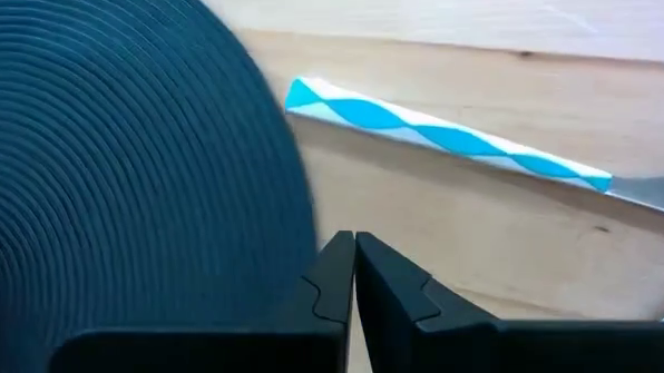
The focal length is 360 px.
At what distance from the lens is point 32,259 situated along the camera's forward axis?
0.586ft

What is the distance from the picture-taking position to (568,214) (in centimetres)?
13.3

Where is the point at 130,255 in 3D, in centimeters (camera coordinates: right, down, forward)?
(-9.3, 3.2, 16.7)

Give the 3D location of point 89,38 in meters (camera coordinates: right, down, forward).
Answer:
(-0.122, -0.075, 0.181)

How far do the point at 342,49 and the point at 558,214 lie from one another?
10.6cm

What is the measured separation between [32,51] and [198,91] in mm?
103

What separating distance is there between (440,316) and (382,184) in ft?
0.297

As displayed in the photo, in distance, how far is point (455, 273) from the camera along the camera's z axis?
0.139 m

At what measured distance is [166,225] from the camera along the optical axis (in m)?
0.164

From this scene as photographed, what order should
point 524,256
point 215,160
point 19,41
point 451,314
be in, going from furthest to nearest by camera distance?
point 19,41, point 215,160, point 524,256, point 451,314

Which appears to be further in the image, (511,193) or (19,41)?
(19,41)

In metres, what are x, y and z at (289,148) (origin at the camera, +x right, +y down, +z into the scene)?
(-0.018, -0.016, 0.155)

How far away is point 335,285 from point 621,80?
13.4 centimetres

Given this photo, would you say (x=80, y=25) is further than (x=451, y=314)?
Yes

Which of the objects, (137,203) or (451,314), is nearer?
(451,314)

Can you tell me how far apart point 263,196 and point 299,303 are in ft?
0.314

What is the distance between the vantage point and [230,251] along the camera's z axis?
0.157m

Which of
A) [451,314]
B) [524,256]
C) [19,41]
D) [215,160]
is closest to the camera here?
[451,314]

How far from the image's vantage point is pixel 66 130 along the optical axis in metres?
0.180

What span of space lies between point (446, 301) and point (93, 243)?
172 millimetres

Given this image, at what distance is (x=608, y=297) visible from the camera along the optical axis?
0.128m

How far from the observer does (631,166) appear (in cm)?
13.0

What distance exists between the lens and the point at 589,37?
0.137 metres
